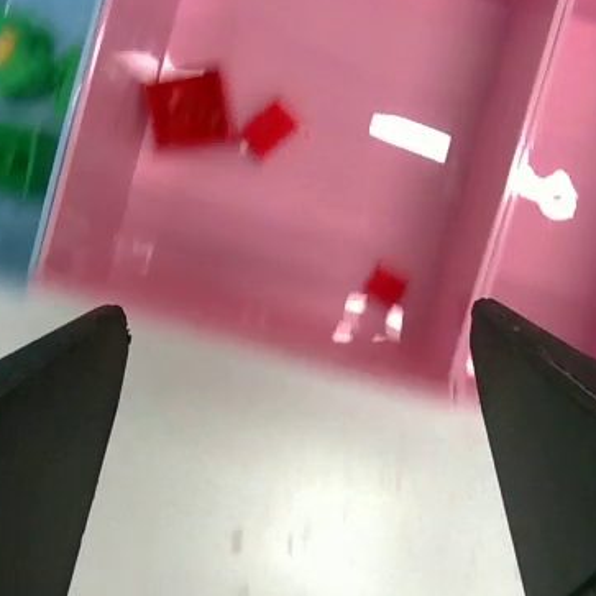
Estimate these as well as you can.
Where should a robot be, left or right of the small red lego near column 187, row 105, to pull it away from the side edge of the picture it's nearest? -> Right.
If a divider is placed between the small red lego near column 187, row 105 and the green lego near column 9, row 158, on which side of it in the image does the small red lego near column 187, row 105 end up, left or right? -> Right.
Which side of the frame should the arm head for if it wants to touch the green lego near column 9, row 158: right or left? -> Left.
